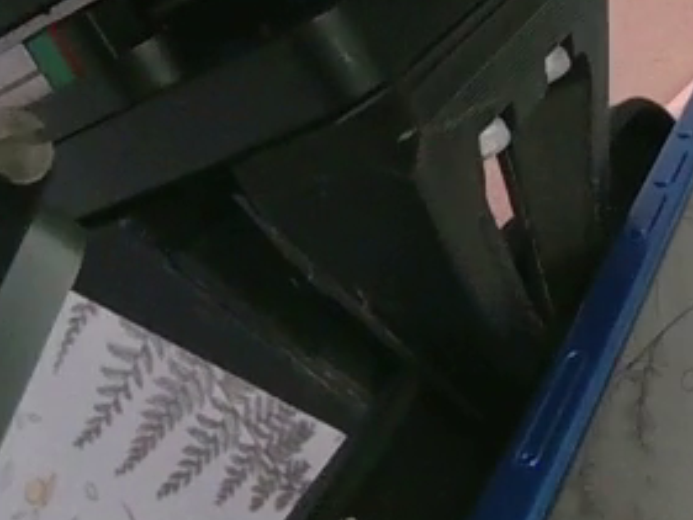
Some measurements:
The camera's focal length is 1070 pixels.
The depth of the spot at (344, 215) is 0.11 m.
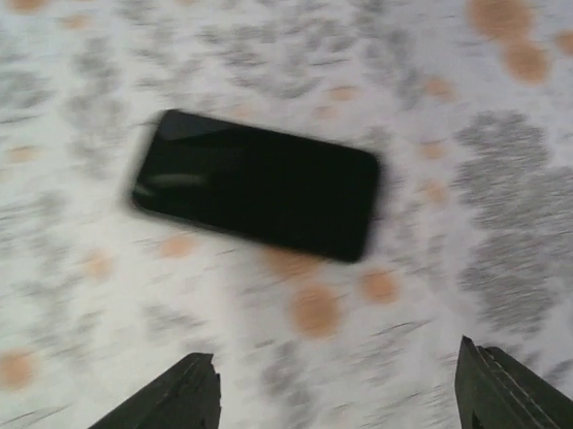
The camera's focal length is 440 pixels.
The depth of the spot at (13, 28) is 0.32 m.
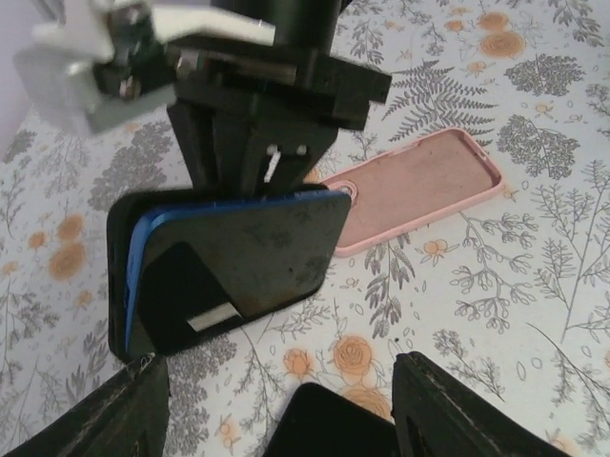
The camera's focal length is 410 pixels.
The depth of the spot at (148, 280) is 0.15 m.
